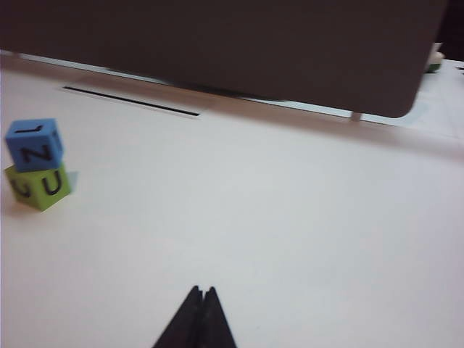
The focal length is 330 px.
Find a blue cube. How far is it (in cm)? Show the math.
Location: (32, 139)
Endpoints: (32, 120), (36, 169)
Span in pixels = √((36 - 32)² + (169 - 120)²) = 49 px
Actual span ≈ 6.5 cm
Distance from the camera = focal length × actual span / span in pixels = 330 × 6.5 / 49 = 43.8 cm
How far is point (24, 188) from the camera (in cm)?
42.3
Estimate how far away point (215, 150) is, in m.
0.59
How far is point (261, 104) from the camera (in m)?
0.79
